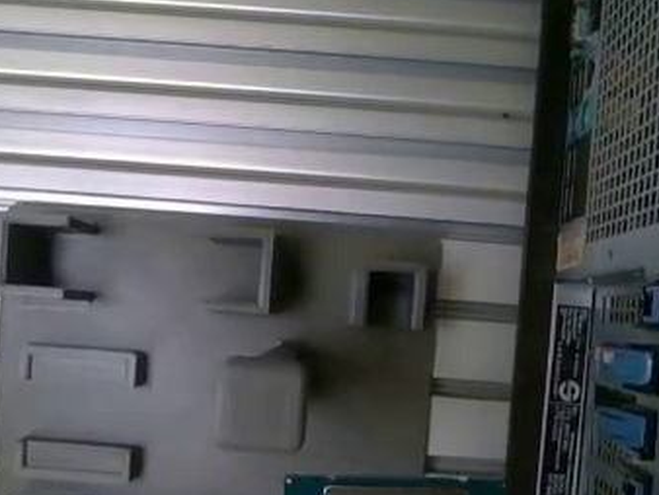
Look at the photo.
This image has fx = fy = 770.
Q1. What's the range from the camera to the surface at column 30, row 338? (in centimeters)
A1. 38.3

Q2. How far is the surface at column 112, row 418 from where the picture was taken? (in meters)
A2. 0.379

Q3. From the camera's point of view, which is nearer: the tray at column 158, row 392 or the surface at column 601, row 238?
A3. surface at column 601, row 238

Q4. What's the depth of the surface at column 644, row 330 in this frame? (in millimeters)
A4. 252

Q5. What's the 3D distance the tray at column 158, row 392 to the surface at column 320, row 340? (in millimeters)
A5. 85

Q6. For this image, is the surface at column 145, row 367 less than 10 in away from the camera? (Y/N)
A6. N

